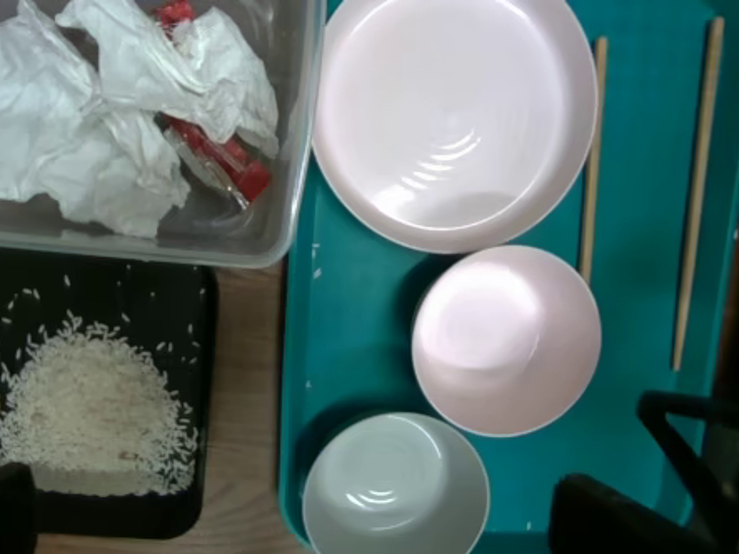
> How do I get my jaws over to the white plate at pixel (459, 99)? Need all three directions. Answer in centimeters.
Right by 10.6 cm, up by 3.6 cm, forward by 30.4 cm
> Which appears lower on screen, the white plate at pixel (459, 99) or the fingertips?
The fingertips
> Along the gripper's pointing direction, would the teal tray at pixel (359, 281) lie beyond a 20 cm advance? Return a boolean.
True
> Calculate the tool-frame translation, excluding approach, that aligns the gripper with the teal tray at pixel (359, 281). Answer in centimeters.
Right by 4.3 cm, down by 7.8 cm
